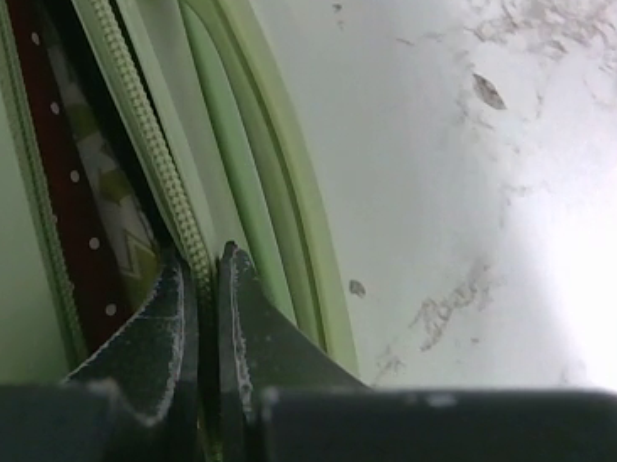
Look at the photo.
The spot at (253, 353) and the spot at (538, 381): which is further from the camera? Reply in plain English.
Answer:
The spot at (538, 381) is the more distant one.
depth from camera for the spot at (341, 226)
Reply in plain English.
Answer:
0.239 metres or so.
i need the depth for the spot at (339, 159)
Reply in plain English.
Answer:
Depth: 0.234 metres.
